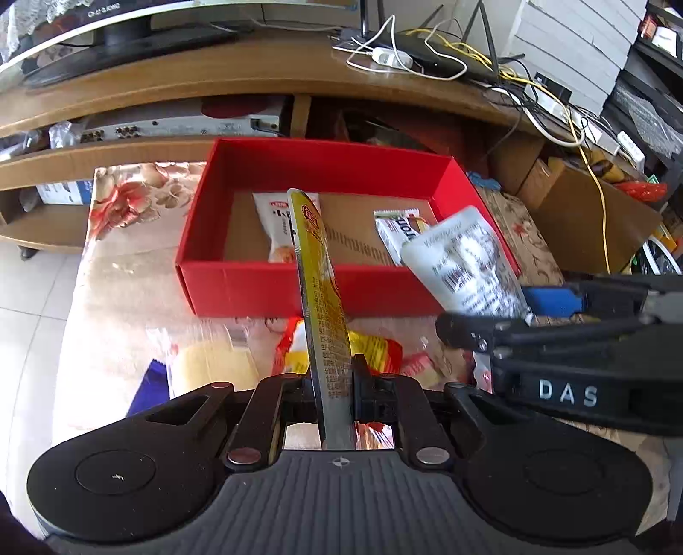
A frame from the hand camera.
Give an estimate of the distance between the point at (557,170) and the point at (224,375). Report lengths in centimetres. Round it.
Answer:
They're about 53 cm apart.
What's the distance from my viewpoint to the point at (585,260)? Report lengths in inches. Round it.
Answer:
The point at (585,260) sits about 22 in away.
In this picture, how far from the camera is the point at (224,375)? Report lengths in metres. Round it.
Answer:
Close to 0.18 m.
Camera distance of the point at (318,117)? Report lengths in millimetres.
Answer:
404 mm, roughly.
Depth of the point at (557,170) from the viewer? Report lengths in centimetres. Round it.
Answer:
Estimated at 40 cm.
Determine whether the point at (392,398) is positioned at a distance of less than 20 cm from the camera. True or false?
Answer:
True.
